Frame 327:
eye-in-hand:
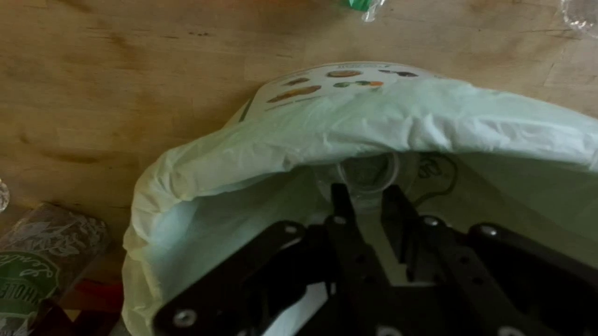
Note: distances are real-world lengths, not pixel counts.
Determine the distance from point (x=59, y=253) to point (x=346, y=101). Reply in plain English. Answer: Looks like 36 centimetres.
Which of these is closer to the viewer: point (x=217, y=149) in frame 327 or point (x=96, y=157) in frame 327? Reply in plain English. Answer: Point (x=217, y=149) in frame 327 is nearer.
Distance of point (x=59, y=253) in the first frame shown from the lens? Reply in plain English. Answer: It's about 35 centimetres away.
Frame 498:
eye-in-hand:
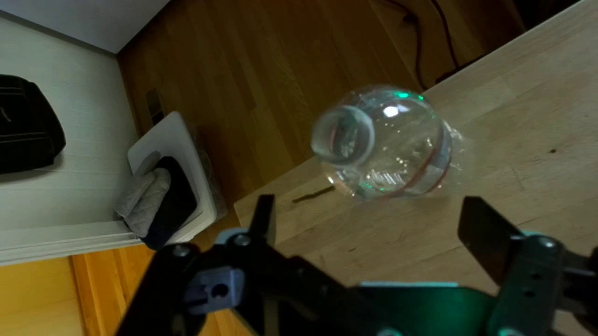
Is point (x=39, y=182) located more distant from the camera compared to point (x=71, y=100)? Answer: no
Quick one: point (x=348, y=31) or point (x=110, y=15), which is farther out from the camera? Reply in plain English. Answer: Point (x=110, y=15) is further.
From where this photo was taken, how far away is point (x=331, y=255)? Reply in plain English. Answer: About 35 centimetres.
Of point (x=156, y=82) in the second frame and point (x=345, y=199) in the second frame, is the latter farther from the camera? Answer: no
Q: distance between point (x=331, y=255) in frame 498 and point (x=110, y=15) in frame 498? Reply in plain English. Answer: Looks like 192 centimetres.
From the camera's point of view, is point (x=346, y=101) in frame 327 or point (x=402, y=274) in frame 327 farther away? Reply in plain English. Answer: Point (x=402, y=274) in frame 327, it's more distant.
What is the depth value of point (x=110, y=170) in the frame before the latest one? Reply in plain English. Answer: It's about 38 centimetres away.
